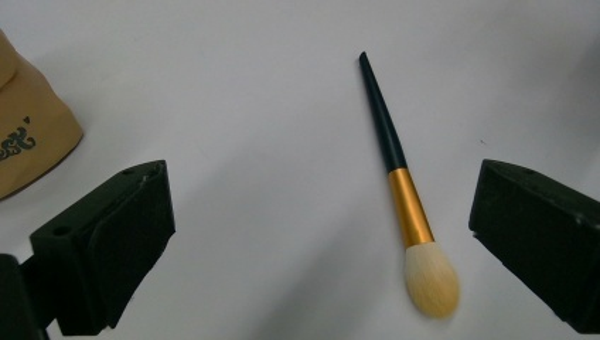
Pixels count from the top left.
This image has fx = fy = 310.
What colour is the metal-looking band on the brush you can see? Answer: Gold
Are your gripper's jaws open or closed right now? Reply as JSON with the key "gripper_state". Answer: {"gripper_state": "open"}
What distance separates the makeup brush at <405, 206> from the camera? (in metres) Answer: 0.176 m
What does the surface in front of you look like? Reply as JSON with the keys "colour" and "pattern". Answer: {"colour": "white", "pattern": "plain"}
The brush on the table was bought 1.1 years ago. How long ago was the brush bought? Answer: 1.1 years ago
